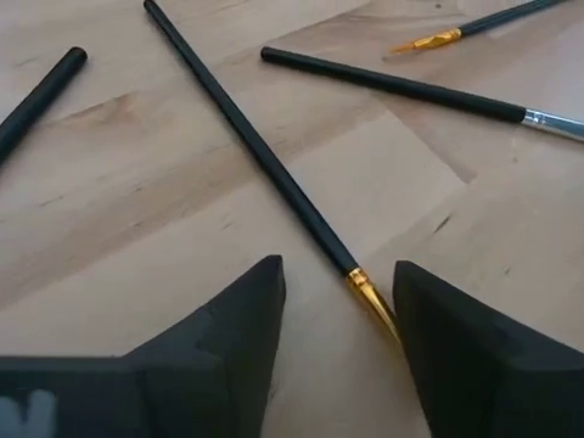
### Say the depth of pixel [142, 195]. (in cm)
11.2 cm

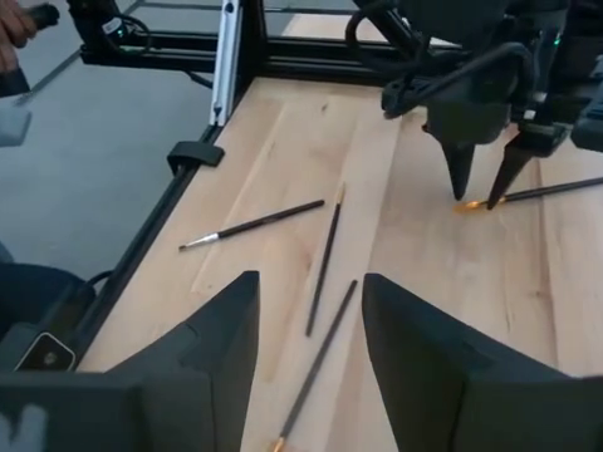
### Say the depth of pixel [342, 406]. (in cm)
27.4 cm

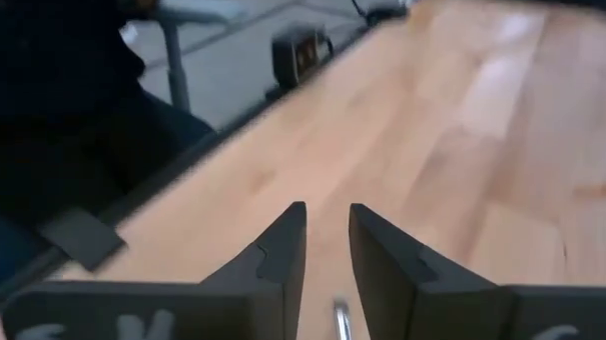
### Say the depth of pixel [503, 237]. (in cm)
20.6 cm

